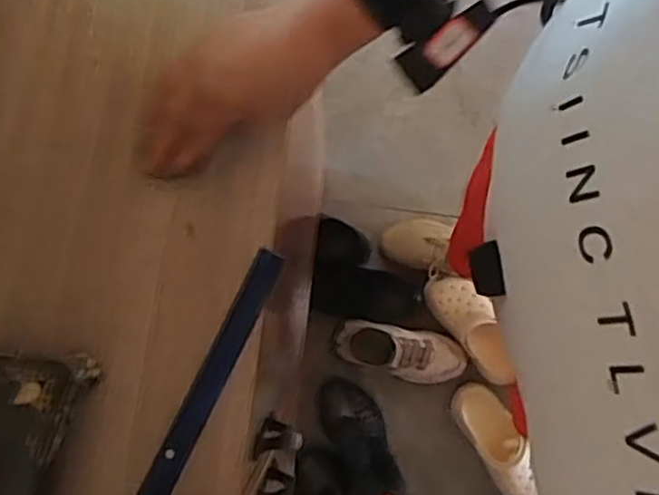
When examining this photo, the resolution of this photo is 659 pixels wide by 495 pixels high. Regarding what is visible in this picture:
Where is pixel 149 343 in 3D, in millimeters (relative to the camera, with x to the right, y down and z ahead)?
(-122, 63, 482)

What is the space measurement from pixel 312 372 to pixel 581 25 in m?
1.166

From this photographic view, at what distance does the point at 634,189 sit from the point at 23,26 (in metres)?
0.470

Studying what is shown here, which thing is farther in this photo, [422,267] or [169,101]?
[422,267]

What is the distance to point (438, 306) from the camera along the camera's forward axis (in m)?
1.314

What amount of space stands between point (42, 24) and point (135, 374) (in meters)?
0.265

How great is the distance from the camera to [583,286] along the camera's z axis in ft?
0.687

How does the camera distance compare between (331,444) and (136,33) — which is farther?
(331,444)

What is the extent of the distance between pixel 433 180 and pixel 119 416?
102.8cm

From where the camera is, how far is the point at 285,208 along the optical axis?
53.22 inches

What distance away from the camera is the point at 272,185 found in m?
0.485

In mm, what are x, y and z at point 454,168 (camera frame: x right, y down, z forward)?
(258, -164, 1397)

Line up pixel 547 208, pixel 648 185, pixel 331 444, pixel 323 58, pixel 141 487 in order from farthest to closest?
pixel 331 444 > pixel 141 487 > pixel 323 58 > pixel 547 208 > pixel 648 185

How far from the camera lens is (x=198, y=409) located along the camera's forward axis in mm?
473

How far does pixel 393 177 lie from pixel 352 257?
0.196 m

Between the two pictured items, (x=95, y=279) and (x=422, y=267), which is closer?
(x=95, y=279)

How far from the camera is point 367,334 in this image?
1.250m

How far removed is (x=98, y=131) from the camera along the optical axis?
19.62 inches

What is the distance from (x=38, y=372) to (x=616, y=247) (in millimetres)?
350

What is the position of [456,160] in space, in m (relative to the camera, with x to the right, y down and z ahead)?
(0.261, -0.180, 1.394)

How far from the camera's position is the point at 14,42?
50.7 cm

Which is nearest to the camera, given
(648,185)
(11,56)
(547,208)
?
(648,185)

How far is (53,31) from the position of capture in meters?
0.503
